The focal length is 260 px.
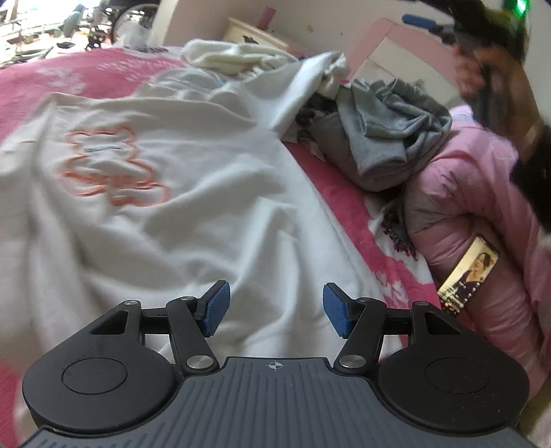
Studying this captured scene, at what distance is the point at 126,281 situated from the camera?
7.75 inches

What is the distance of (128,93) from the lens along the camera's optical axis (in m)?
0.378

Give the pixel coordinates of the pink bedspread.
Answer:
(45, 76)

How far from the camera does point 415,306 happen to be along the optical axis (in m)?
0.087

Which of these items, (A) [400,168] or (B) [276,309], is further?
(A) [400,168]

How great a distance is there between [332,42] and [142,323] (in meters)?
1.776

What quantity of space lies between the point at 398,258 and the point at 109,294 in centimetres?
39.1

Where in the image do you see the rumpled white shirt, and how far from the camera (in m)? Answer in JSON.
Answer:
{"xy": [193, 193], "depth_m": 0.281}

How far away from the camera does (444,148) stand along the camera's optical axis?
38.8cm

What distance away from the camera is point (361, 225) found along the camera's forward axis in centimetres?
39.3

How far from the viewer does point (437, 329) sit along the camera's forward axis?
0.074m

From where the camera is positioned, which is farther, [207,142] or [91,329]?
[207,142]

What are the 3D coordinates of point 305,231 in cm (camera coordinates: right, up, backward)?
(3.5, -0.6, -31.9)

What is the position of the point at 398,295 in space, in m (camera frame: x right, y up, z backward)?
(0.166, -0.095, -0.320)

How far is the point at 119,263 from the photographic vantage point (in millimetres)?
200

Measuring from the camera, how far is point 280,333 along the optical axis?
0.719ft

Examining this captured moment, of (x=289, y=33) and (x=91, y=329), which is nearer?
(x=91, y=329)

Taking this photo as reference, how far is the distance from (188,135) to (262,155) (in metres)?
0.121
